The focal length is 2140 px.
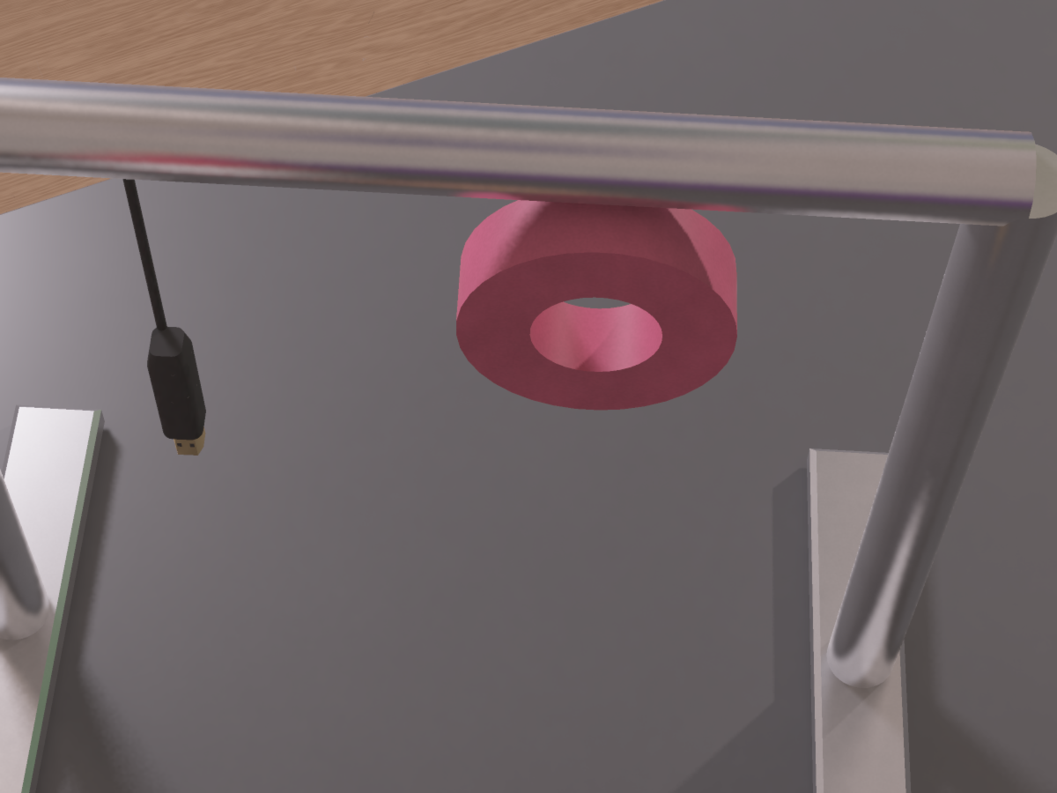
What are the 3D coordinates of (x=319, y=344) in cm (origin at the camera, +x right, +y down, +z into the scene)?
(-7.6, -1.9, 77.8)

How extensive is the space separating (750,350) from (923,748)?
0.532ft

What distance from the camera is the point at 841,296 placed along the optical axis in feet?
2.604

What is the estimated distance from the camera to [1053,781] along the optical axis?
2.273ft

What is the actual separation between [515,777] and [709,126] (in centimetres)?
28.1

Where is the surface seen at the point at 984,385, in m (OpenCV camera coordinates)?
(0.115, -0.003, 0.543)

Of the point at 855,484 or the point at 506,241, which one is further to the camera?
the point at 855,484

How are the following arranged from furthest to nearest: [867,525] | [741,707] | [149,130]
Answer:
1. [741,707]
2. [867,525]
3. [149,130]

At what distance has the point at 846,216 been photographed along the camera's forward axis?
487 millimetres

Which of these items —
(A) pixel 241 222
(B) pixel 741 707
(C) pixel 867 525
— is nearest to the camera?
(C) pixel 867 525

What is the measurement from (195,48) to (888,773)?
133.6cm

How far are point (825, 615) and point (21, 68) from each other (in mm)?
1324

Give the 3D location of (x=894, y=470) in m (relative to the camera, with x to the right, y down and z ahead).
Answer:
(0.101, 0.021, 0.591)

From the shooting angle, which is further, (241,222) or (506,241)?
(241,222)

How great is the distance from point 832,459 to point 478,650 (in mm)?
140

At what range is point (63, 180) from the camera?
5.908 feet

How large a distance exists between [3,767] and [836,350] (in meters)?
0.325

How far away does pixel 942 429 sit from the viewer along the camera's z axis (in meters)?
0.561

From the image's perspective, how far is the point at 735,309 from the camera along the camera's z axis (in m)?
0.512

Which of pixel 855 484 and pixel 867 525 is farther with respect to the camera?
pixel 855 484

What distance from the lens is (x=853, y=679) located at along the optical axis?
2.271 ft

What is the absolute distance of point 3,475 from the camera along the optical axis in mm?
733

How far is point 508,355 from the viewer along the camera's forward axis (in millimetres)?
527
